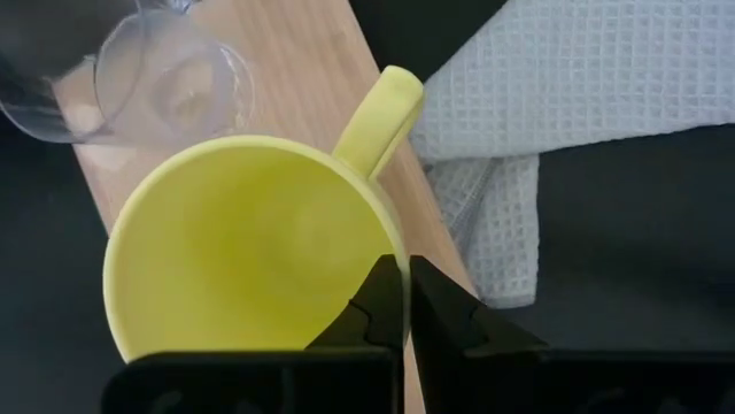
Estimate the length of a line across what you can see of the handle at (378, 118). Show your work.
Real size ≈ 1.7 cm
Edges: (360, 106), (405, 137)
Size in the image = √((405 − 360)² + (137 − 106)²) = 55 px
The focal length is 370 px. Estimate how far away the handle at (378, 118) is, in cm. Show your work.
Depth = focal length × real size ÷ size in the image = 370 × 1.7 ÷ 55 = 11.4 cm
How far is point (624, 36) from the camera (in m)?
0.194
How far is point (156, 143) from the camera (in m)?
0.231
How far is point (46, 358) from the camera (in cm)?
31.3
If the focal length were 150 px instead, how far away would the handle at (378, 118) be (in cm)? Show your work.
Depth = focal length × real size ÷ size in the image = 150 × 1.7 ÷ 55 = 4.6 cm
